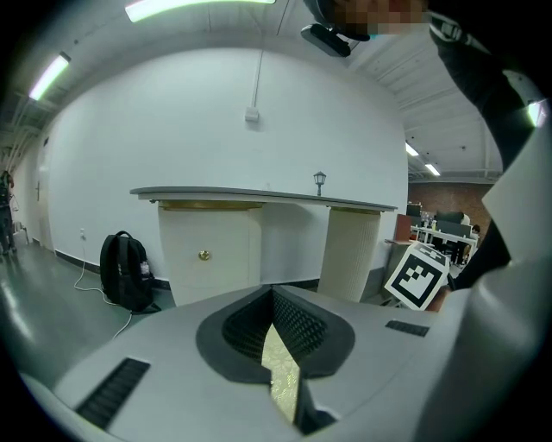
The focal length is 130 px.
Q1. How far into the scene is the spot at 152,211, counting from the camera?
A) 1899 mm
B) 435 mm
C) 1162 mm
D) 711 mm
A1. D

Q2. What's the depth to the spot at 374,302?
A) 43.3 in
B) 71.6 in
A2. A

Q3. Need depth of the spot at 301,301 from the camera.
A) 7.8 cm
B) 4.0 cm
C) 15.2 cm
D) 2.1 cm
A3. A

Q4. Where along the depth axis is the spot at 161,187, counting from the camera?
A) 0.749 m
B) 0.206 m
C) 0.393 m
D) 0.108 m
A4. B

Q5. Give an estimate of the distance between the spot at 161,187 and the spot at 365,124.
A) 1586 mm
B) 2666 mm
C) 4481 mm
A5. A

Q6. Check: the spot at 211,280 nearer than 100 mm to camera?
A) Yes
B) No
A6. B

